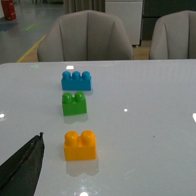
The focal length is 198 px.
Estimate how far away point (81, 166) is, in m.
0.391
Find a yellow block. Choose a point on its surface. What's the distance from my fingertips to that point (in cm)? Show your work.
Where the fingertips would meet: pixel (118, 131), depth ≈ 10.2 cm
Yellow block: pixel (80, 146), depth ≈ 38.0 cm
Ahead = object depth - fingertip depth = 38.0 - 10.2 = 27.8 cm
Right of the fingertips ≈ -4.9 cm
Down from the fingertips ≈ 8.6 cm
Distance = sqrt(ahead^2 + right^2 + down^2) = sqrt(27.8^2 + (-4.9)^2 + 8.6^2) = 29.5 cm
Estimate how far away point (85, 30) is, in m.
1.074
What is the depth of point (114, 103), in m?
0.587
